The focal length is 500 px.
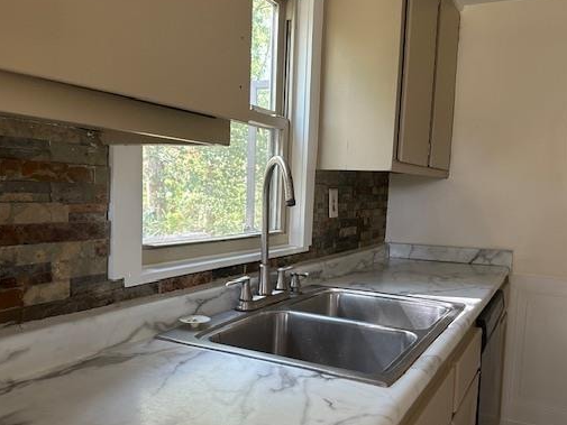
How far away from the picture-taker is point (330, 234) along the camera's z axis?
2119 mm

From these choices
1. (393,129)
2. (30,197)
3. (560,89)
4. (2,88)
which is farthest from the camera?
(560,89)

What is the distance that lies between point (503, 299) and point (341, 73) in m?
1.16

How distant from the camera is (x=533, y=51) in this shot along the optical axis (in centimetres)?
237

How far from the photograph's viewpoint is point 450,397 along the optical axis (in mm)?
1231

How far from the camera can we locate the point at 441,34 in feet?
7.31

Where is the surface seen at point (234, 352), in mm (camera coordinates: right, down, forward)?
(-104, 297, 1044)

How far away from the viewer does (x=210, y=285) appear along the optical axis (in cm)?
140

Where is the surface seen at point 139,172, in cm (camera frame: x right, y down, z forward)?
(-33, -9, 115)

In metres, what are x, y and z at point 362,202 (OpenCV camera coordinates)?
(0.38, -0.05, 2.42)

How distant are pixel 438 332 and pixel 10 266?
3.10ft

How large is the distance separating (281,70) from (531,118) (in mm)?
1316

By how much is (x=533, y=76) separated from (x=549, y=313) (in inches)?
44.9

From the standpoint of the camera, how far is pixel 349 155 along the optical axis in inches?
74.6

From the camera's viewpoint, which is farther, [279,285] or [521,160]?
[521,160]

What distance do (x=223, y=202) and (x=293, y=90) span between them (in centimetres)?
55

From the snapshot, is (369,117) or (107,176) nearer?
(107,176)

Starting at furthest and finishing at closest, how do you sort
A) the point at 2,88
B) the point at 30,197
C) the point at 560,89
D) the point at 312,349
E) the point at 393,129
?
the point at 560,89 > the point at 393,129 > the point at 312,349 > the point at 30,197 > the point at 2,88

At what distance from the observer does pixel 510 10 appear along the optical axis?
241 centimetres

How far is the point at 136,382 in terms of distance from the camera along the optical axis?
2.85 feet

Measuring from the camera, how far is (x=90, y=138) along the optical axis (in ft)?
3.37

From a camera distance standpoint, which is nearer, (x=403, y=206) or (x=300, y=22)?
(x=300, y=22)

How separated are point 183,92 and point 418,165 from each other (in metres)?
1.55
